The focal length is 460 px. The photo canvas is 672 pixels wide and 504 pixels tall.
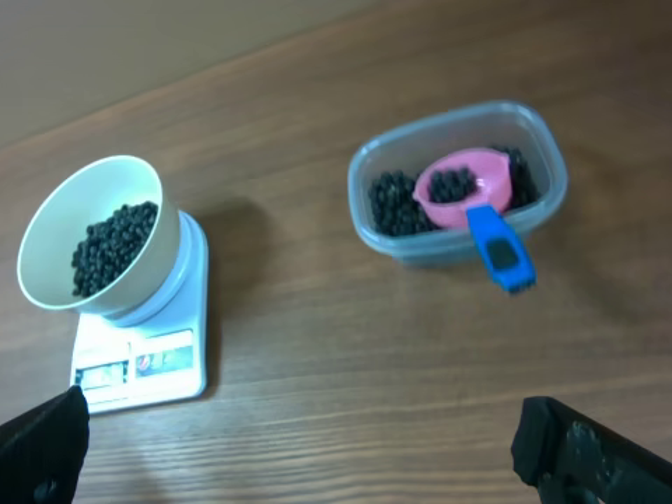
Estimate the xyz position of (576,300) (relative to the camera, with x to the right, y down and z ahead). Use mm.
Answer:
(187, 38, 364)

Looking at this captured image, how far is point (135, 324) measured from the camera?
44.5 centimetres

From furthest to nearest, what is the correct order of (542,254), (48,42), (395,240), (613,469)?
(48,42) → (542,254) → (395,240) → (613,469)

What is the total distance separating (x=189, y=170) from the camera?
1.857ft

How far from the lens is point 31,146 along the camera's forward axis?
711mm

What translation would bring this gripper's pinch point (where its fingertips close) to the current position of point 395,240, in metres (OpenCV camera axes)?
(0.051, -0.044, 0.253)

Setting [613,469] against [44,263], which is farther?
[44,263]

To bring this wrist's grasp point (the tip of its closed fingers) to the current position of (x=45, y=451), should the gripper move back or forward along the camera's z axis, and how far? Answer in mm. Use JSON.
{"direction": "back", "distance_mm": 18}

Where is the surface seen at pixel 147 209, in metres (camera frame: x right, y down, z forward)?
(-0.202, -0.046, 0.475)

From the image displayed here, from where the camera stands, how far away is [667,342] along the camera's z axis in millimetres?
333

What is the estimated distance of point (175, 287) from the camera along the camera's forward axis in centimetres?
44.4

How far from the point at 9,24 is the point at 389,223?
574 millimetres

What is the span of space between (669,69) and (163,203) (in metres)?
0.48

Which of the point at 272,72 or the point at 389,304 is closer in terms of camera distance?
the point at 389,304

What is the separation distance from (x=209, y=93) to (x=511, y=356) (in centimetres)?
51.3

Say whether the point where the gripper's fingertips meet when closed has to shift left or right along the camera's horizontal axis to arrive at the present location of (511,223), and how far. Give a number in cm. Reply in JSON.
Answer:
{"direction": "right", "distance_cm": 13.2}

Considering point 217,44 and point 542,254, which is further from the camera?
point 217,44

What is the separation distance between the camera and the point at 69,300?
0.44 m

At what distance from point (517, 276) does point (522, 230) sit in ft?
0.22

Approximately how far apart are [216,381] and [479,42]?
461 mm

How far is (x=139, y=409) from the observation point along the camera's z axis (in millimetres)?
431

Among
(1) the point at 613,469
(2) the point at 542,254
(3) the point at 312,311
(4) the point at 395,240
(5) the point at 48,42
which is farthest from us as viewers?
(5) the point at 48,42

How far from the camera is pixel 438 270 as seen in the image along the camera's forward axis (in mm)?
406

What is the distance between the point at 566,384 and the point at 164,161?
0.52 meters

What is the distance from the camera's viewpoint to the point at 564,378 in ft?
1.12

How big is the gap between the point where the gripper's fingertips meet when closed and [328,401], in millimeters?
302

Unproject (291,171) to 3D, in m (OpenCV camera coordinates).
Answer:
(-0.050, -0.091, 0.513)
